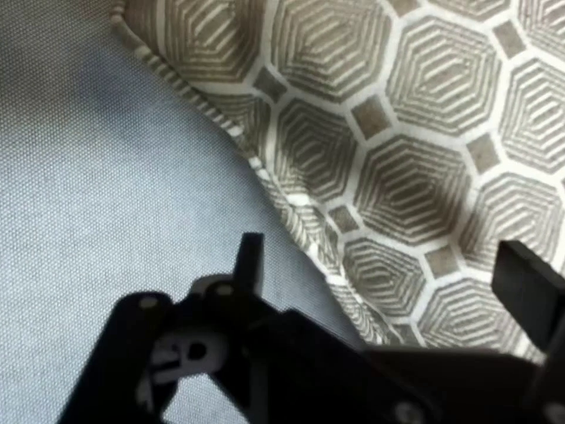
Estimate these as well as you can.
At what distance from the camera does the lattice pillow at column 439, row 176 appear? ~6.7 inches.
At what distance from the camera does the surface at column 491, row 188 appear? ~6.7 inches.
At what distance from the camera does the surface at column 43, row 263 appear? ~7.8 inches.
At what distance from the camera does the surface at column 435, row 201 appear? ~6.8 inches.
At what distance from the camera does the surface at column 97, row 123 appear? ~8.5 inches.
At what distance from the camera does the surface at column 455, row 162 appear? ~6.7 inches.
